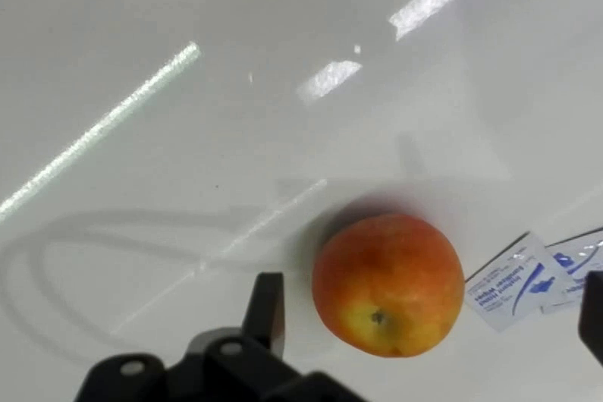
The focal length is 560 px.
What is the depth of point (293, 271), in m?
0.316
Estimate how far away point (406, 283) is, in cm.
25.8
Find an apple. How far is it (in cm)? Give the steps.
Pixel: (387, 287)
Opposite edges: (312, 285), (464, 285)
Size in pixels = 464 - 312 = 152 px
Actual size ≈ 7.5 cm
Depth = focal length · actual size / size in pixels = 560 · 7.5 / 152 = 27.6 cm
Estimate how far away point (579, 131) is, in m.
0.295
